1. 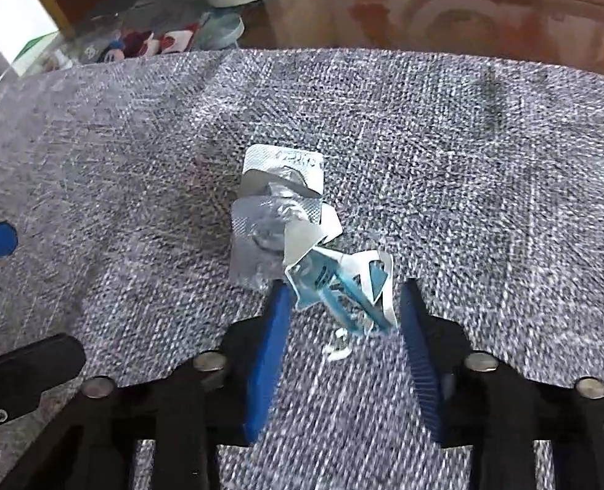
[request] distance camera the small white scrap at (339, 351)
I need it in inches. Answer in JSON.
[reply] {"estimate_in": 5.5}
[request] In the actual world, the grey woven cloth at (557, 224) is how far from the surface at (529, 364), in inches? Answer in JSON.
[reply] {"estimate_in": 2.4}
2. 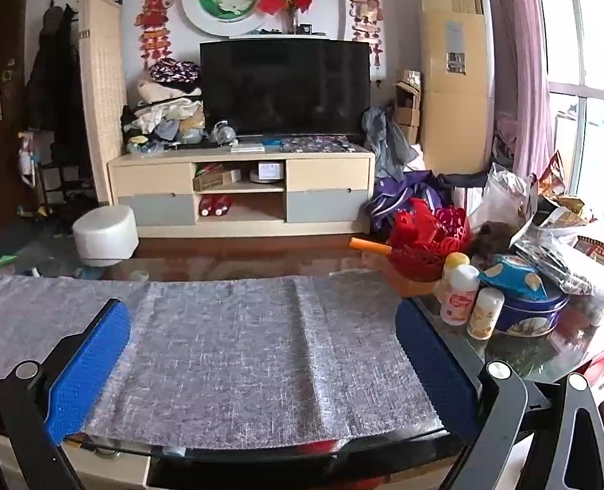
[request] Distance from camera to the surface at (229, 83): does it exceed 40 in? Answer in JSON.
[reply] {"estimate": true}
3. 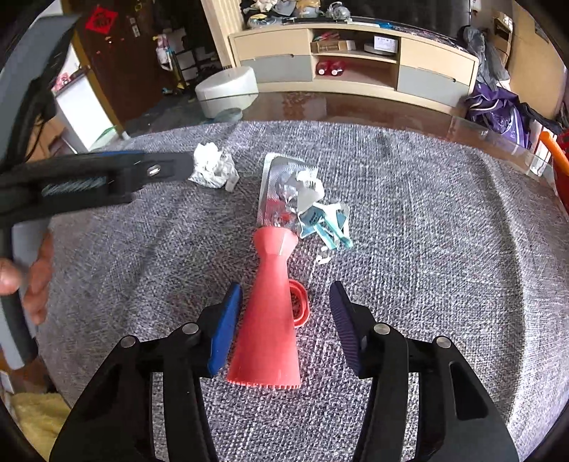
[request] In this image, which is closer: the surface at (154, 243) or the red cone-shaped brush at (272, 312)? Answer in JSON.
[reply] {"estimate": "red cone-shaped brush at (272, 312)"}
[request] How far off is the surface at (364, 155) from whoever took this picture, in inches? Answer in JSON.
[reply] {"estimate_in": 7.6}
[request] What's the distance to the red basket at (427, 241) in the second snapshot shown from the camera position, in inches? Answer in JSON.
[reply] {"estimate_in": 25.9}
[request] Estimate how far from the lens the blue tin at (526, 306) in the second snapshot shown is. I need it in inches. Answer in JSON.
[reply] {"estimate_in": 19.0}
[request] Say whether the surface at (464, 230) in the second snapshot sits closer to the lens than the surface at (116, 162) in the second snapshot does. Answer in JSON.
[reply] {"estimate": true}
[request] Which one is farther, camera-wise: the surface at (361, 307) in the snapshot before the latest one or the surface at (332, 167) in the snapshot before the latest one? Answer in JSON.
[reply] {"estimate": "surface at (332, 167) in the snapshot before the latest one"}
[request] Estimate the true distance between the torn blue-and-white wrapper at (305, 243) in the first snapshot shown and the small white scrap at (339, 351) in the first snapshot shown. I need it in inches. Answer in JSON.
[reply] {"estimate_in": 1.9}
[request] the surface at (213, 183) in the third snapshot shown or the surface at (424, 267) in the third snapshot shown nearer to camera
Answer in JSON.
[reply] {"estimate": "surface at (424, 267) in the third snapshot shown"}
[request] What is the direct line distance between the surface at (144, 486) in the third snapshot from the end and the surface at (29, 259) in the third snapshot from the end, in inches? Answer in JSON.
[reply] {"estimate_in": 6.6}
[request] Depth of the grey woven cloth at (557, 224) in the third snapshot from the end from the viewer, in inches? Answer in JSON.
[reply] {"estimate_in": 5.3}
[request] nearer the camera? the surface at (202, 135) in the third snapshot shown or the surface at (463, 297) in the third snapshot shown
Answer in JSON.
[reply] {"estimate": "surface at (463, 297) in the third snapshot shown"}
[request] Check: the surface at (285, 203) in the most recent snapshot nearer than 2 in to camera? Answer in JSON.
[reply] {"estimate": false}
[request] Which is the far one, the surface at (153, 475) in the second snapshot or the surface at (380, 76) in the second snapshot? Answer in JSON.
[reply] {"estimate": "surface at (380, 76) in the second snapshot"}
